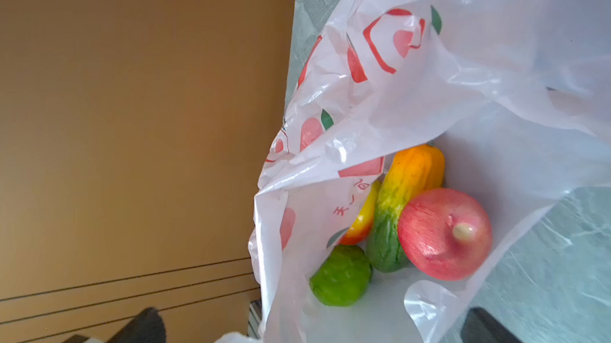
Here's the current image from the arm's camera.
Operator: How far is the red-yellow fruit @ x=360, y=218 in front of your fingers, counting only the direction they point? Measure in metres. Answer in JSON.
Robot: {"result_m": 0.175}
Operator: Give the lateral move that would center the gripper on the red-yellow fruit @ x=360, y=218. Measure in metres. Answer in JSON. Positive means right.
Robot: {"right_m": 0.047}
